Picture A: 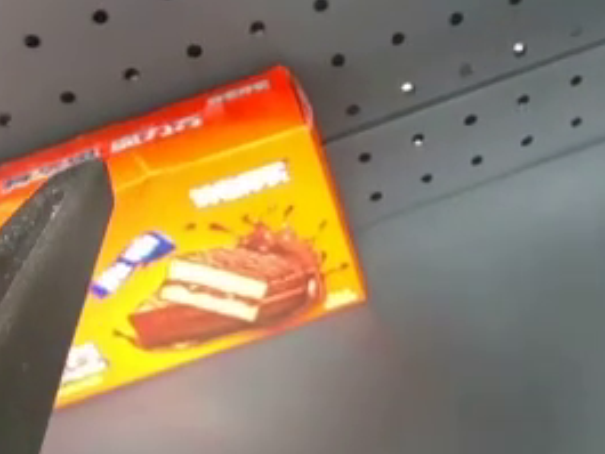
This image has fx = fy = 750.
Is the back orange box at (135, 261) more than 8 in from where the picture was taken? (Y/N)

Y

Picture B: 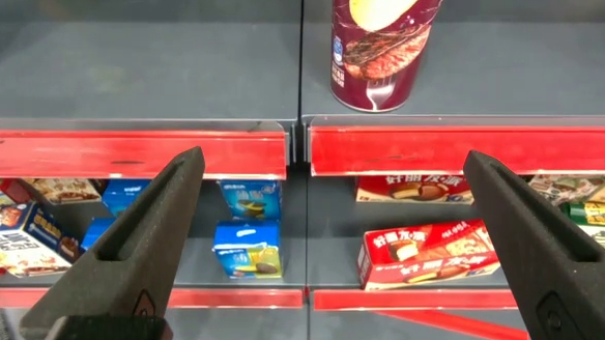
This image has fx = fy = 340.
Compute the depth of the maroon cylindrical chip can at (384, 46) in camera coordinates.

9.1 in

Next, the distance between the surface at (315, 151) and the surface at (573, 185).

21.2 in

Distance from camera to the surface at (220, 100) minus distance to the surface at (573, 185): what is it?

-11.0 in

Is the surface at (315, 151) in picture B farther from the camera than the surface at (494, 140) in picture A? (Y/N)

N

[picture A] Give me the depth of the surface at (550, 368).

11.2 in

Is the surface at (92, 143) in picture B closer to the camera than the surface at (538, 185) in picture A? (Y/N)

Y

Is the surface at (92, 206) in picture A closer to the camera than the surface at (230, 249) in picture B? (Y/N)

Y

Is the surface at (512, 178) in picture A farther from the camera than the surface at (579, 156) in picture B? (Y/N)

Y

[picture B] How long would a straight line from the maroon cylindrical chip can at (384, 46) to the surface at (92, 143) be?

9.2 in

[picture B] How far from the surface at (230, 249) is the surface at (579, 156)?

17.9 in

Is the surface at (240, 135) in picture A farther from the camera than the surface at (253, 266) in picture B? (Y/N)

N

